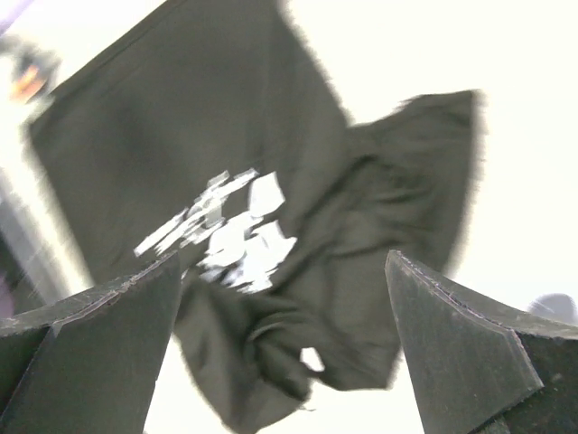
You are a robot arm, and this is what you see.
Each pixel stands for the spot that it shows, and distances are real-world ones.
Straight-line distance, the spot at column 259, row 210 to the spot at column 18, row 231: 0.385 m.
Looking at the spot at column 338, row 389 and the spot at column 57, row 16, what sits nearer the lens is the spot at column 338, row 389.
The difference in camera distance, the spot at column 18, row 231 minus the spot at column 436, row 258, is 0.152 m.
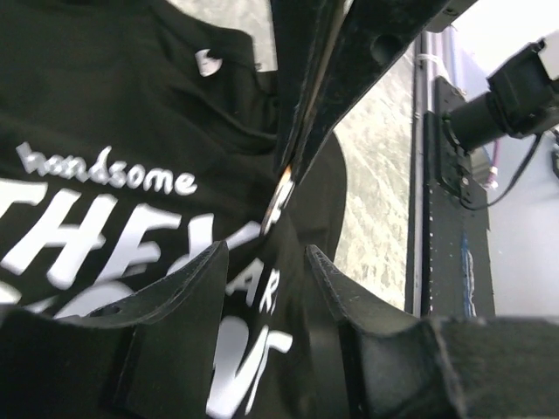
Straight-line distance, the spot at column 26, row 132 to the spot at column 75, row 140: 0.022 m.
Looking at the spot at column 26, row 132 and the spot at column 204, row 331, what sits nearer the lens is the spot at column 204, row 331.
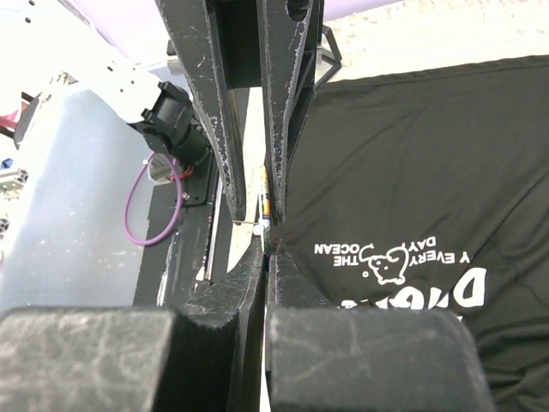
Straight-line distance, the spot at column 452, row 118 to the spot at column 101, row 52: 0.460 m.
Looking at the spot at column 101, row 52 and the spot at column 520, row 46, what sits nearer the lens is the spot at column 101, row 52.
